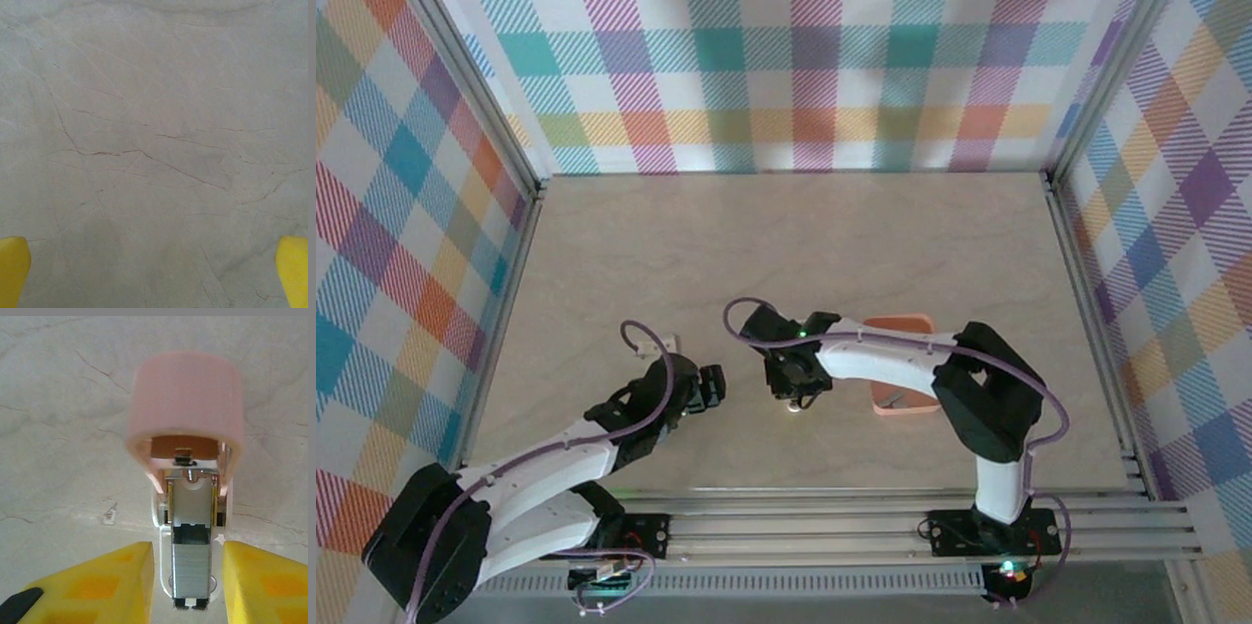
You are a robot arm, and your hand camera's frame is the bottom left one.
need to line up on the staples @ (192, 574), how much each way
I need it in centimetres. 0.2 to the right; 1.8 down
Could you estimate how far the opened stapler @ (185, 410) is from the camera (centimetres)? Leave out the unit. 4.8
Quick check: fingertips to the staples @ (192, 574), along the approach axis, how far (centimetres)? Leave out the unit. 0.9
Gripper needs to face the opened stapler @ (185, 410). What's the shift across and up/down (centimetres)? 0.1 to the left; 5.7 up
